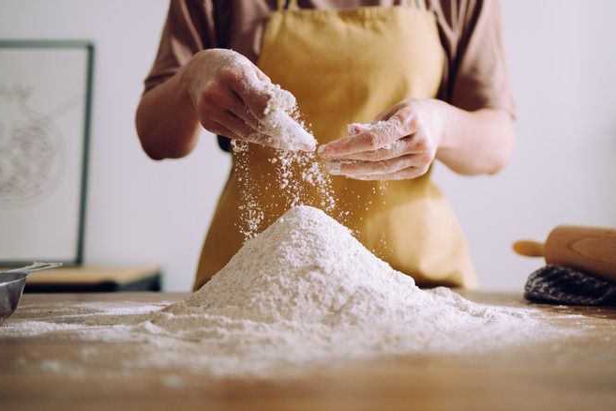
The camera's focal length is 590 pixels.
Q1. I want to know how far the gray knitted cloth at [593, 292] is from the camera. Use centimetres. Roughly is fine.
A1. About 73 cm.

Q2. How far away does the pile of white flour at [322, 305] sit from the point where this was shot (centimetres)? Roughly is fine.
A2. Roughly 54 cm from the viewpoint.

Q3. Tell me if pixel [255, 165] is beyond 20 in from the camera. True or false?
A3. True.

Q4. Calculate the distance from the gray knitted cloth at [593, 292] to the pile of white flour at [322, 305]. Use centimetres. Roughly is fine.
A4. That's roughly 38 cm.

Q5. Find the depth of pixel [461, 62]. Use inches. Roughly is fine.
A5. I'd say 36 in.

